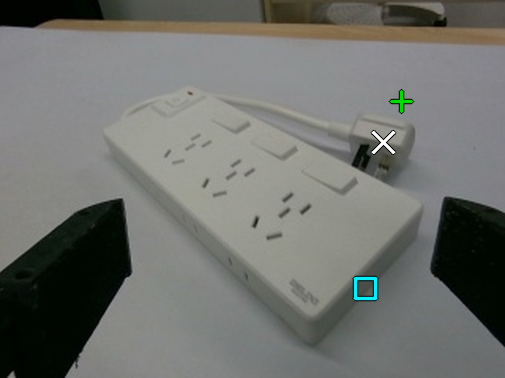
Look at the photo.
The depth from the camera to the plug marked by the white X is 0.20 m.
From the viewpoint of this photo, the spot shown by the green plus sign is 0.28 m away.
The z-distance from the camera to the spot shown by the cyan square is 0.16 m.
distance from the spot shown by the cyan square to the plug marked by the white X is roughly 0.09 m
